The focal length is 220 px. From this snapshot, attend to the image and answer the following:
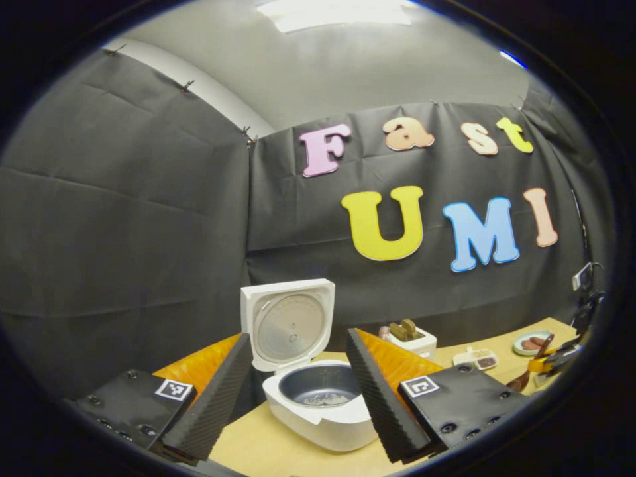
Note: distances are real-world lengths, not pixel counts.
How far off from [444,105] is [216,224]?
1.496 m

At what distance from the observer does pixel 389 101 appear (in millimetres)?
2157

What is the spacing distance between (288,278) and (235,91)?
302.8 cm

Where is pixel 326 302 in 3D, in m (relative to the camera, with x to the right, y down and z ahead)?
(0.026, 0.189, 0.529)

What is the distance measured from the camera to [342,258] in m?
0.890

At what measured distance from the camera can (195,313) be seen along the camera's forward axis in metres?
0.672

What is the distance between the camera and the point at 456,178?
0.767 metres

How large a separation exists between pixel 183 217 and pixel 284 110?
2.863 m

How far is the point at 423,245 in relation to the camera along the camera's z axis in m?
0.781

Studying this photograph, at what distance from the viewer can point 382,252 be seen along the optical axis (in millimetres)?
832

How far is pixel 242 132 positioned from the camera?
123.4 centimetres

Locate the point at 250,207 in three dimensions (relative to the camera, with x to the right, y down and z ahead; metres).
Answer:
(-0.378, -0.198, 1.128)

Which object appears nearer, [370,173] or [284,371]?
[284,371]

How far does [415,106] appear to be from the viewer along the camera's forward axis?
912mm

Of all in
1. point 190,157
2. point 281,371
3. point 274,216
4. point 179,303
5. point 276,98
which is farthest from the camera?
point 276,98

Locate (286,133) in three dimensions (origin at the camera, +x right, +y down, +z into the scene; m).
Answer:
(-0.185, -0.759, 1.181)

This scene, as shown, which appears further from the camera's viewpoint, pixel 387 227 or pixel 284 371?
pixel 387 227

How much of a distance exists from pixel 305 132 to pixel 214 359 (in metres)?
1.320

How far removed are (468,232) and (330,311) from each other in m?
0.653

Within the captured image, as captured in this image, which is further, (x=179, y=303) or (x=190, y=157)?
(x=190, y=157)

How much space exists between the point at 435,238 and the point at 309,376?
0.723 m

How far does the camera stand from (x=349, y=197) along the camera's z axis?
931 mm

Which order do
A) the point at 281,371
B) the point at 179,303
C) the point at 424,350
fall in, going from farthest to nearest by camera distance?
1. the point at 179,303
2. the point at 424,350
3. the point at 281,371
